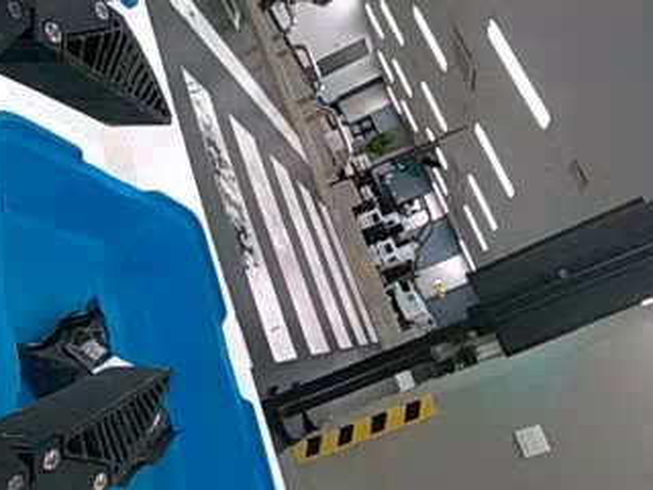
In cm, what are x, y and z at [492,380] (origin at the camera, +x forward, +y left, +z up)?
(222.1, -83.7, -68.5)

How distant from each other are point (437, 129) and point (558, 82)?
447.9 cm

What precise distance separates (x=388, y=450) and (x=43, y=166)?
2.323m

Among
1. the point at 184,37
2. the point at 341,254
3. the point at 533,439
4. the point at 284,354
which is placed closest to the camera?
the point at 533,439

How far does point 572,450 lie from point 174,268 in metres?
2.277

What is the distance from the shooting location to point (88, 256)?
1.338ft

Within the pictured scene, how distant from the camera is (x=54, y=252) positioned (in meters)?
0.368

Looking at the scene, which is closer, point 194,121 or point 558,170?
point 194,121

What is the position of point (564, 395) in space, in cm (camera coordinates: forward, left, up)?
(211.9, -114.8, -72.7)

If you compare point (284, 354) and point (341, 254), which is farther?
point (341, 254)

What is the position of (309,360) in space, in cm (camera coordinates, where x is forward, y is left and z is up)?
(328.4, 13.0, -85.4)

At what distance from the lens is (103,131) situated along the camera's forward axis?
0.521 m

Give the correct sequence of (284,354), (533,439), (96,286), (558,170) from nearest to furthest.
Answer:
(96,286) → (533,439) → (284,354) → (558,170)

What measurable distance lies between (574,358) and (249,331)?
1.698 metres

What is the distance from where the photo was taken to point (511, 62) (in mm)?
4461

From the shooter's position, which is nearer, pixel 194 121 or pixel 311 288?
pixel 194 121

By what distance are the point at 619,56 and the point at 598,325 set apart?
1.844 m

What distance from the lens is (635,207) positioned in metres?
1.601

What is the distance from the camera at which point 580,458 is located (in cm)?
204.5

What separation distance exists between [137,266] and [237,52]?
5847 millimetres

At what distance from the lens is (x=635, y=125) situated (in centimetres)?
303.5

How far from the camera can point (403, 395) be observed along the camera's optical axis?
2605 mm

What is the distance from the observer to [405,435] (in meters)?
2.278
